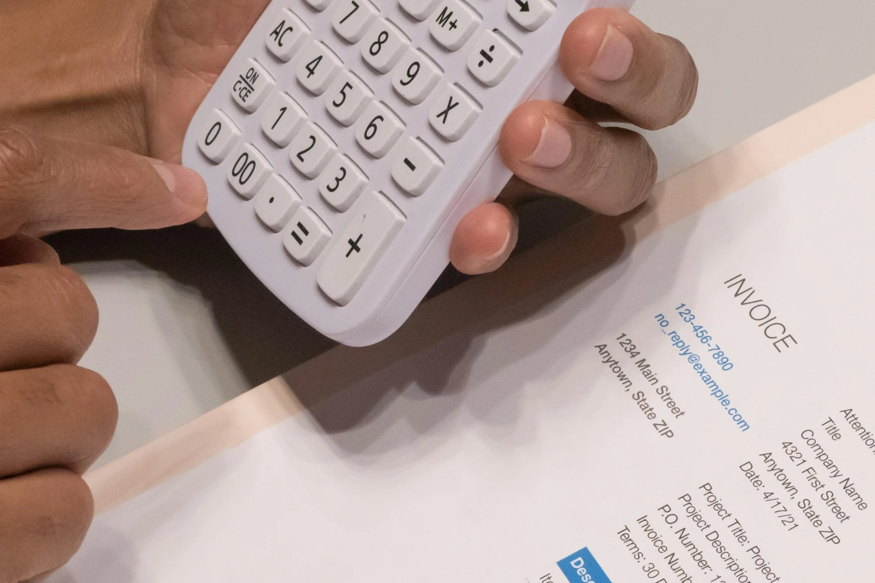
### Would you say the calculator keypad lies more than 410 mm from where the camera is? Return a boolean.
False

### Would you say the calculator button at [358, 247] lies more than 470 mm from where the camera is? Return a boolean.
False

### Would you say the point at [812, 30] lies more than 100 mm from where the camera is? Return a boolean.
True

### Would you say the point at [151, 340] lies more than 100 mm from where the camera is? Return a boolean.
True

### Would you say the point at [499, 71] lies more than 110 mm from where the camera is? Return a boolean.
True

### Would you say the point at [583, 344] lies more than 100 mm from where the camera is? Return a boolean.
True

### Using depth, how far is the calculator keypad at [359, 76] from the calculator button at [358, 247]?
Estimated: 32 mm.

